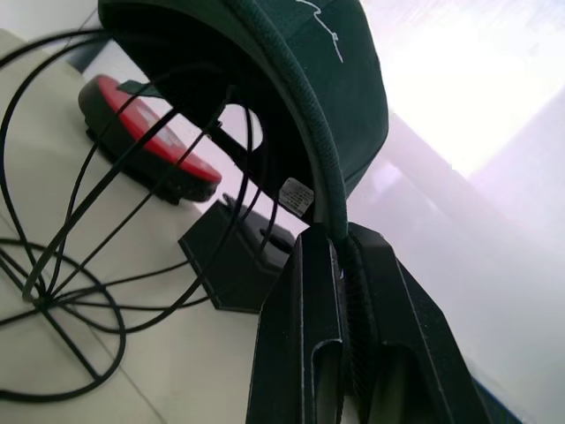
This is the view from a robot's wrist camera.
How much distance separates the camera from the spot at (199, 191)? Measure in millimeters. Return JSON.
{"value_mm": 537}

How much distance separates the camera from the spot at (329, 233)? Measure in millimeters. Return JSON.
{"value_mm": 87}

How much distance separates the camera from the spot at (336, 253)? Measure in millimeters. Return JSON.
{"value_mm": 88}

How much distance separates the camera from the spot at (333, 291)? Measure in millimeters. Return JSON.
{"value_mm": 66}

